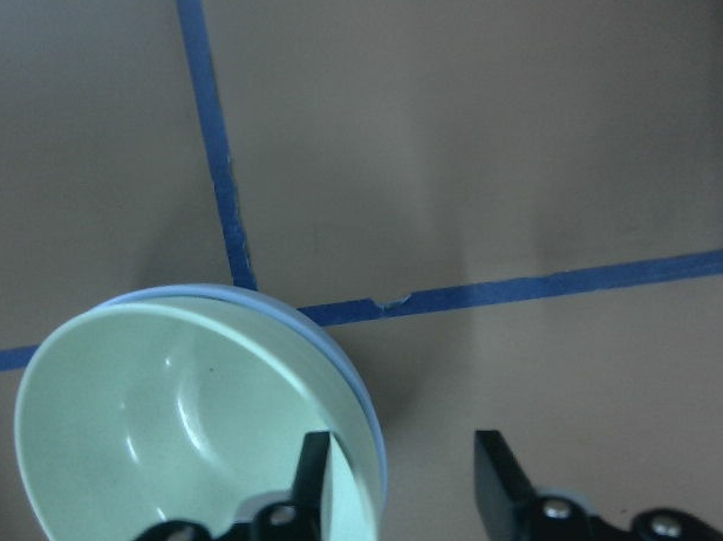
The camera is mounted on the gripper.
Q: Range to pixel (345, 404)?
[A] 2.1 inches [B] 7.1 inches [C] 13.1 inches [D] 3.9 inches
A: B
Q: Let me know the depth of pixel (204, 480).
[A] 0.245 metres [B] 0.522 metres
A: A
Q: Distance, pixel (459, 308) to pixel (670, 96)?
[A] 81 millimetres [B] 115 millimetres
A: B
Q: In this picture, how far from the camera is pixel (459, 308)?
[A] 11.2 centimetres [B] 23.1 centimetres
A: B
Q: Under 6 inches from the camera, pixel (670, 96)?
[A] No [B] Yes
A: A
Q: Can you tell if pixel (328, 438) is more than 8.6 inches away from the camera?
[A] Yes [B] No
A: B
